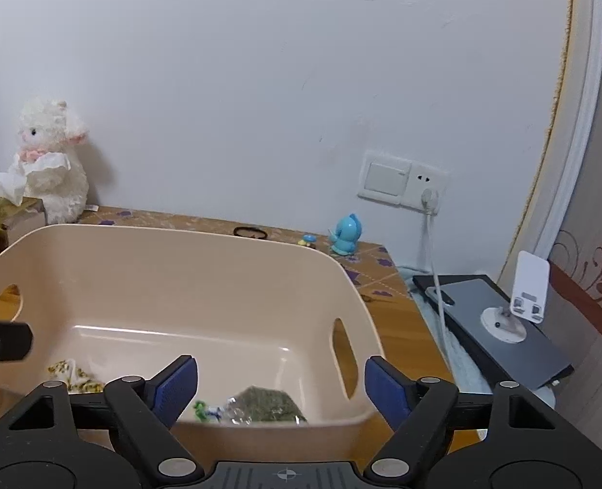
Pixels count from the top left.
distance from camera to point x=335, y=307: 31.2cm
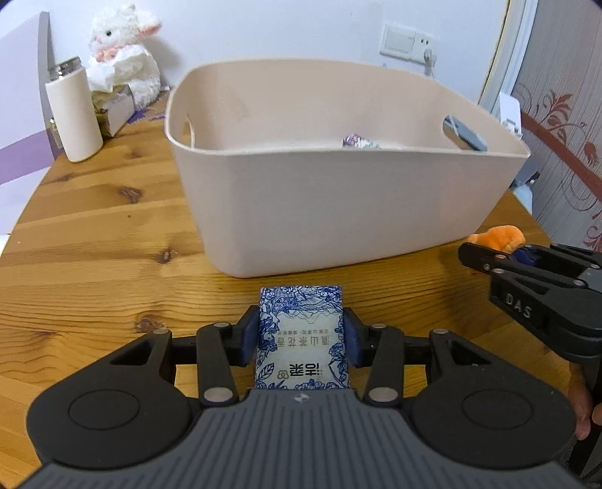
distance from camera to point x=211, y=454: 4.0cm
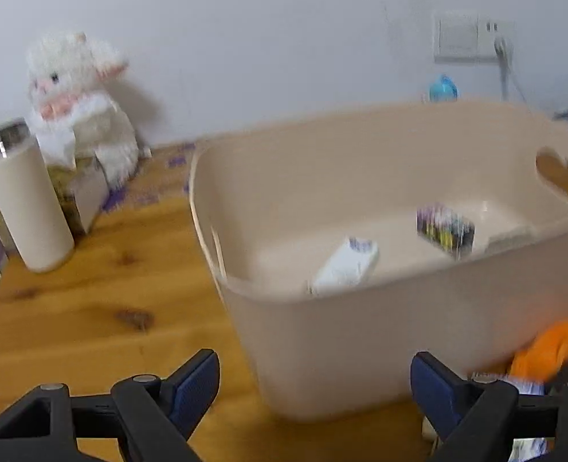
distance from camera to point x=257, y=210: 36.6cm
